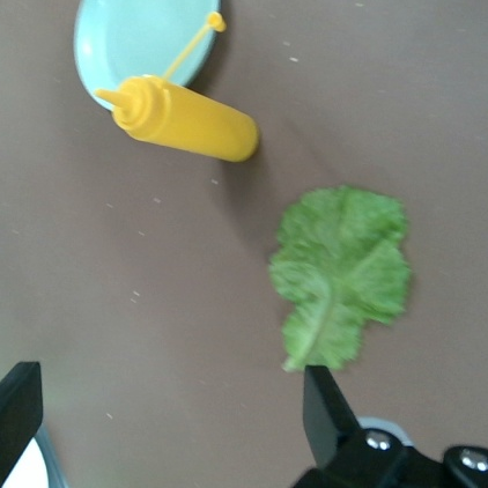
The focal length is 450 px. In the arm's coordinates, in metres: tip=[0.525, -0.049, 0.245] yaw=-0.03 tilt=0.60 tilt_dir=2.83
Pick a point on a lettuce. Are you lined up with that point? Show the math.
Lettuce: at (338, 265)
Going straight down, the gripper lands at: (352, 294)
Offset right in the image ≈ -0.013 m
Offset up in the image ≈ 0.023 m
Image right, in the arm's axes = (cos(yaw), sin(yaw)) = (cos(-0.03), sin(-0.03)) = (1.000, -0.030)
Image up, in the arm's axes = (-sin(yaw), cos(yaw)) = (0.030, 1.000)
Move = offset right · image right + offset up · image up = -0.013 · (1.000, -0.030) + 0.023 · (0.030, 1.000) = (-0.012, 0.023) m
Goal = tip + move = (0.525, -0.049) + (-0.012, 0.023) = (0.513, -0.026) m
Length of the move = √((-0.012)² + 0.023²) = 0.026 m
Lined up (within 0.02 m)? 0.026 ≥ 0.02, so no
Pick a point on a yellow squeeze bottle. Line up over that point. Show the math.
Yellow squeeze bottle: at (161, 112)
Going straight down, the gripper lands at: (352, 294)
Offset right in the image ≈ -0.095 m
Offset up in the image ≈ 0.135 m
Image right, in the arm's axes = (cos(yaw), sin(yaw)) = (cos(-0.03), sin(-0.03)) = (1.000, -0.030)
Image up, in the arm's axes = (-sin(yaw), cos(yaw)) = (0.030, 1.000)
Move = offset right · image right + offset up · image up = -0.095 · (1.000, -0.030) + 0.135 · (0.030, 1.000) = (-0.091, 0.138) m
Goal = tip + move = (0.525, -0.049) + (-0.091, 0.138) = (0.434, 0.089) m
Length of the move = √((-0.091)² + 0.138²) = 0.165 m
Already lined up (within 0.02 m)? 0.165 ≥ 0.02, so no
